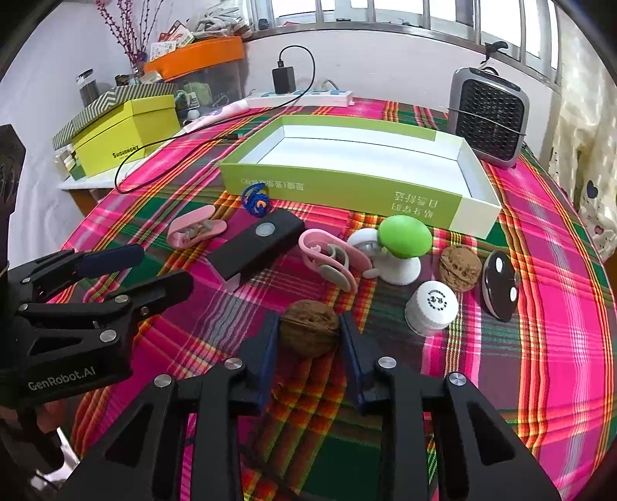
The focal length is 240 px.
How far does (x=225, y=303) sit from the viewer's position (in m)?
0.14

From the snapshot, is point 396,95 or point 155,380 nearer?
point 155,380

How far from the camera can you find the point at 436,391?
0.06 m

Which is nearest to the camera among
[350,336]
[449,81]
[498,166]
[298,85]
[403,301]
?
[350,336]

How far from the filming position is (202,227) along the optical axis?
17.2cm

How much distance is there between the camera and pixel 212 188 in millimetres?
230

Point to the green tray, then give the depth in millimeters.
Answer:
[339,184], 170 millimeters

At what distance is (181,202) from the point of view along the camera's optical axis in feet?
0.73

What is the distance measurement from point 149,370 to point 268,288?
0.10m

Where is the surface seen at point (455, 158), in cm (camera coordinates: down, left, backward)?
(-12.5, -18.5, -23.4)

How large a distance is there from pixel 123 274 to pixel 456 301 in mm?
250

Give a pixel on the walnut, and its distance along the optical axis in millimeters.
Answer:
(309,328), 103 millimeters

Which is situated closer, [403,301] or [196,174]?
[403,301]

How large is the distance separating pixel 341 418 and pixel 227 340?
75 mm

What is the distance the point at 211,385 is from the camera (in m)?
0.06

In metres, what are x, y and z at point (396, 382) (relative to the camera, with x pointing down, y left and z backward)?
(0.040, -0.029, -0.065)

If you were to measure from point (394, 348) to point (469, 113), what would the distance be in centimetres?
29.7

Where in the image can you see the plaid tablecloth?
[547,308]

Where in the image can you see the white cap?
(431, 304)

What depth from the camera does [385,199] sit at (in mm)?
166

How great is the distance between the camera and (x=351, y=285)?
129mm
